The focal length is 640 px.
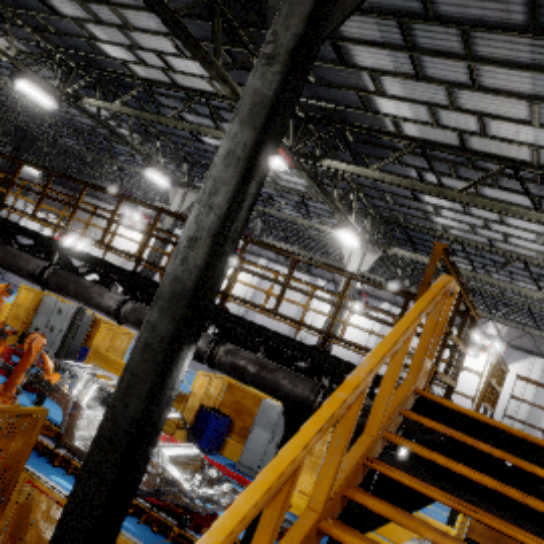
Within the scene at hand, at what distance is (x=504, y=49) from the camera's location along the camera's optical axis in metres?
9.25

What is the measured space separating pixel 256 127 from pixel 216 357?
521 centimetres

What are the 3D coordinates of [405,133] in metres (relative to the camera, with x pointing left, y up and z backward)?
(-2.88, 3.05, -13.93)

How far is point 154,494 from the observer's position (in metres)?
12.4

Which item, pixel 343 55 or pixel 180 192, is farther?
pixel 180 192

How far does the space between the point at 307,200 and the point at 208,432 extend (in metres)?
9.11

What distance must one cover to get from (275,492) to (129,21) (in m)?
12.6

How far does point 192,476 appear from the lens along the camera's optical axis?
1357 centimetres

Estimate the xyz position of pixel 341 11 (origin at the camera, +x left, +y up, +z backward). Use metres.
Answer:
(-0.70, 2.67, -6.37)

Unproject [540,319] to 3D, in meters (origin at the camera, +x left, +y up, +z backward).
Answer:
(-11.70, -1.91, -29.19)

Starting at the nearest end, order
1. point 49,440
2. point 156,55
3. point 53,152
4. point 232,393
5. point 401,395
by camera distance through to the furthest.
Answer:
point 401,395, point 49,440, point 156,55, point 232,393, point 53,152

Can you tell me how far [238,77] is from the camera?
47.3 ft

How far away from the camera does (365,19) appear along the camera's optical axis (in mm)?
9836

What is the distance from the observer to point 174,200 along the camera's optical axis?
2479 centimetres

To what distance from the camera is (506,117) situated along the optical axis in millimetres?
11326

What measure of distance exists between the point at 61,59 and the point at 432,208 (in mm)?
11780

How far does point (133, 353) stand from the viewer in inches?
241

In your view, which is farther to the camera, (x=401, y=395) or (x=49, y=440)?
(x=49, y=440)

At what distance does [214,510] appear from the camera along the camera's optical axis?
12.7 meters

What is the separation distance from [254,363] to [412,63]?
5.54 m

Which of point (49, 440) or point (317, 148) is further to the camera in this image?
point (317, 148)

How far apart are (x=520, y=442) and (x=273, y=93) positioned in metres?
3.80

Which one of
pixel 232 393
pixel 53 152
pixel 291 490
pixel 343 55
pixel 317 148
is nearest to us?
pixel 291 490
